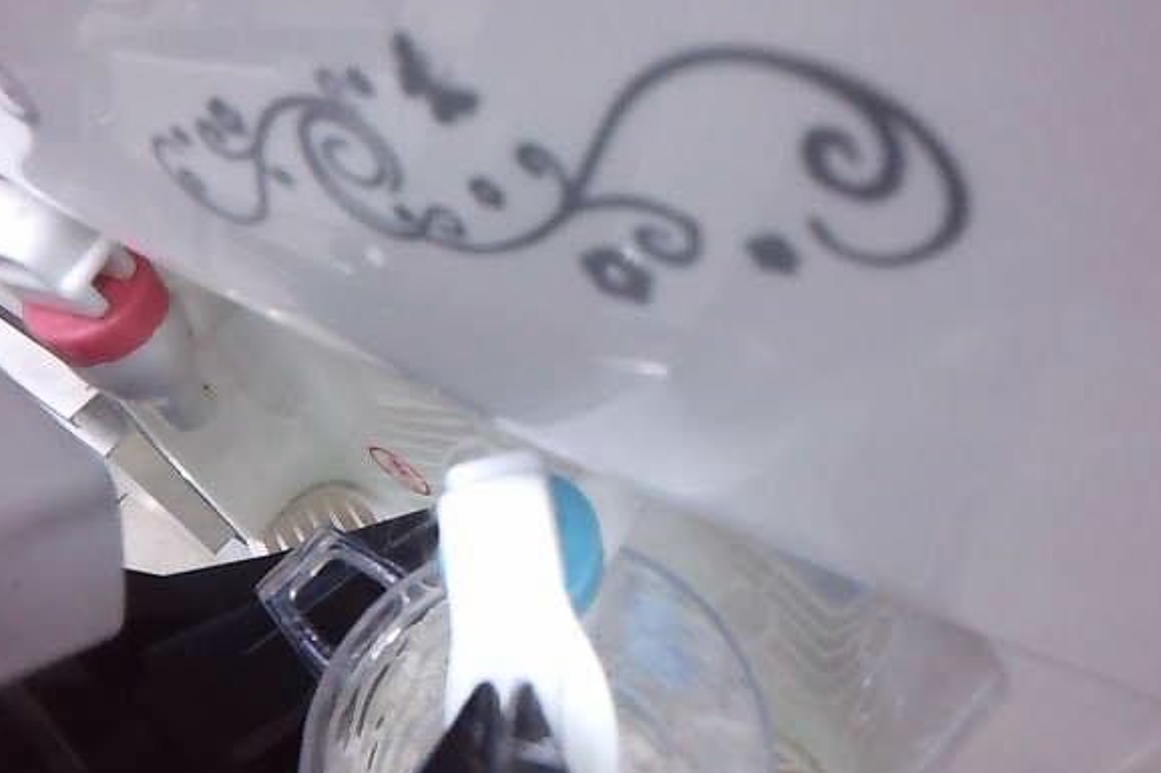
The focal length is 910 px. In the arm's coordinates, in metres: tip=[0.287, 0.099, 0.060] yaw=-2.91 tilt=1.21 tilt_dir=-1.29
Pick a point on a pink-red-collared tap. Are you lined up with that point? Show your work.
Pink-red-collared tap: pixel (89, 312)
Going straight down, the gripper lands at: (502, 697)
Error right in the picture ≈ -0.090 m
Error up in the picture ≈ 0.078 m
Picture right, in the arm's axes = (cos(yaw), sin(yaw)) = (cos(-2.91), sin(-2.91)) = (-0.973, -0.230)
Picture up, in the arm's axes = (-sin(yaw), cos(yaw)) = (0.230, -0.973)
Move = error right × picture right + error up × picture up = -0.090 × (-0.973, -0.230) + 0.078 × (0.230, -0.973) = (0.106, -0.055) m
New position = tip + move = (0.287, 0.099) + (0.106, -0.055) = (0.393, 0.044) m
Distance to move = √(0.106² + (-0.055)²) = 0.119 m
Lined up (within 0.02 m)? 0.119 ≥ 0.02, so no
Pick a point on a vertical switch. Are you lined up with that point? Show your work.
Vertical switch: pixel (511, 595)
Going straight down, the gripper lands at: (502, 697)
Error right in the picture ≈ 0.000 m
Error up in the picture ≈ 0.011 m
Picture right, in the arm's axes = (cos(yaw), sin(yaw)) = (cos(-2.91), sin(-2.91)) = (-0.973, -0.230)
Picture up, in the arm's axes = (-sin(yaw), cos(yaw)) = (0.230, -0.973)
Move = error right × picture right + error up × picture up = 0.000 × (-0.973, -0.230) + 0.011 × (0.230, -0.973) = (0.003, -0.011) m
New position = tip + move = (0.287, 0.099) + (0.003, -0.011) = (0.290, 0.088) m
Distance to move = √(0.003² + (-0.011)²) = 0.011 m
Lined up (within 0.02 m)? 0.011 < 0.02, so yes
